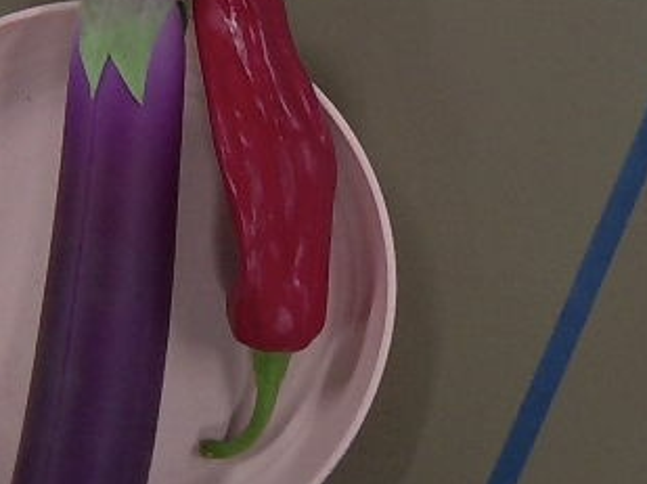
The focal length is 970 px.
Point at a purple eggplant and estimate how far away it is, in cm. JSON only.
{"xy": [86, 443], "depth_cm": 29.7}
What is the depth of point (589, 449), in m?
0.364
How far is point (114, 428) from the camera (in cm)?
30.0
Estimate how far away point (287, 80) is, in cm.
32.1
